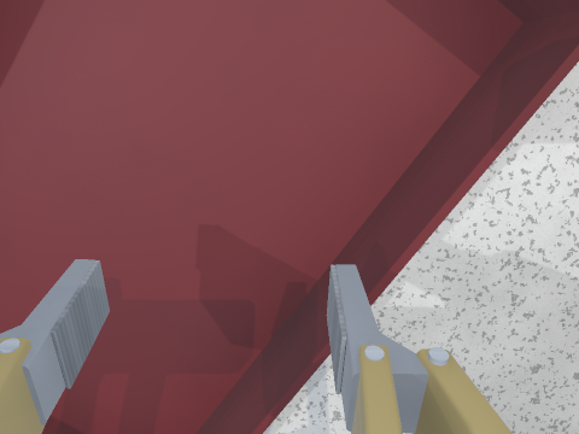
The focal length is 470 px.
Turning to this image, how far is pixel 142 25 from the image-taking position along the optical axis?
0.593 ft

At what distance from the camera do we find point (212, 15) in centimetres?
18.0

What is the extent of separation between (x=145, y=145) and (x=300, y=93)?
0.068m

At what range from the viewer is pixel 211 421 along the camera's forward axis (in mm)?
227

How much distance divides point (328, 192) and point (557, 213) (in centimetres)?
10.2

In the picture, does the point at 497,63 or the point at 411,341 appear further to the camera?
the point at 411,341

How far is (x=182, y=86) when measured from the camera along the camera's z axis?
0.615 ft

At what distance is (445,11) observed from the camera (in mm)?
181

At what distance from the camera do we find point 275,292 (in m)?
0.215

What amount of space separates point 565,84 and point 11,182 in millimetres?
235

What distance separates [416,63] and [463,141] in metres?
0.042

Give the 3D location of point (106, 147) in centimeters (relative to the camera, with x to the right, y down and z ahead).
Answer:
(-7.7, -2.9, 19.4)

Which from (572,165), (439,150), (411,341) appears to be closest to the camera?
(439,150)

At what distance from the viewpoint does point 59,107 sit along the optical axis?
0.620ft

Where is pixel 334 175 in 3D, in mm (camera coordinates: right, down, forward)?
(19, -18, 199)

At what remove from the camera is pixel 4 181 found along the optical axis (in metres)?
0.198
